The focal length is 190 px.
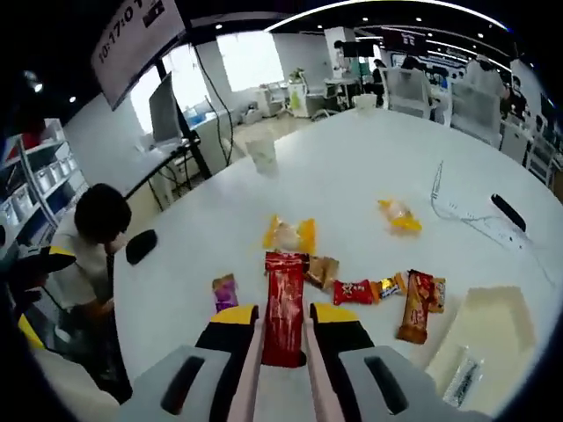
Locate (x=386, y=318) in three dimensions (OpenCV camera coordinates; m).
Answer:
(0.110, 0.109, 0.157)

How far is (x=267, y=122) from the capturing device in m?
3.784

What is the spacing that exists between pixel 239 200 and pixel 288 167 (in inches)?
5.55

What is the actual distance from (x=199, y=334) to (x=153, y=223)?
35.3 cm

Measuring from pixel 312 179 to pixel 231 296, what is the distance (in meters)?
0.266

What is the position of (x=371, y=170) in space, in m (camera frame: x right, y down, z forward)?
(0.182, -0.098, 0.351)

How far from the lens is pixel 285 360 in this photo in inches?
4.15

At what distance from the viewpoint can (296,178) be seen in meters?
0.388

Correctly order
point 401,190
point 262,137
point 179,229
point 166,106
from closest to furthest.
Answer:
point 401,190
point 179,229
point 262,137
point 166,106

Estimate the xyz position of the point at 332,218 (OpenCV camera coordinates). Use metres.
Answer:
(0.075, 0.001, 0.282)

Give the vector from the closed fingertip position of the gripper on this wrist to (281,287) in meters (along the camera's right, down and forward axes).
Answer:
(-0.013, -0.002, 0.009)

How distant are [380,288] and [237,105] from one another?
5.001 m

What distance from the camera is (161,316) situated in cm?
21.2

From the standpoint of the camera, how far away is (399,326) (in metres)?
0.145

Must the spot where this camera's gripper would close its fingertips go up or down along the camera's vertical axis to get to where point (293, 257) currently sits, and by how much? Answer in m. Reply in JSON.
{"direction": "up", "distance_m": 0.022}

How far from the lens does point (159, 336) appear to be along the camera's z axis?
18.6 centimetres

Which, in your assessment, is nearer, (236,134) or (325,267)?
(325,267)

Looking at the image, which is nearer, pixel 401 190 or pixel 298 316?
pixel 298 316

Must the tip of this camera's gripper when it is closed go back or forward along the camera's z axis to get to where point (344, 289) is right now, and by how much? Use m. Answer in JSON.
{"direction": "forward", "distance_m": 0.059}

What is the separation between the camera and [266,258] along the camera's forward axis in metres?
0.154

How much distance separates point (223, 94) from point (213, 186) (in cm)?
455.8

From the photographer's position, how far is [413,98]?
1099 mm

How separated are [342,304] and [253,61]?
5.505 metres

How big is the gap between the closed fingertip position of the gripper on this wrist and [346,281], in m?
0.100

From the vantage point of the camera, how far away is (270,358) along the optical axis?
4.17 inches

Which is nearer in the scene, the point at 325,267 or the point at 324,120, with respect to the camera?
the point at 325,267

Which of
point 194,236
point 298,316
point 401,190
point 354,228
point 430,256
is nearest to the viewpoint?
point 298,316
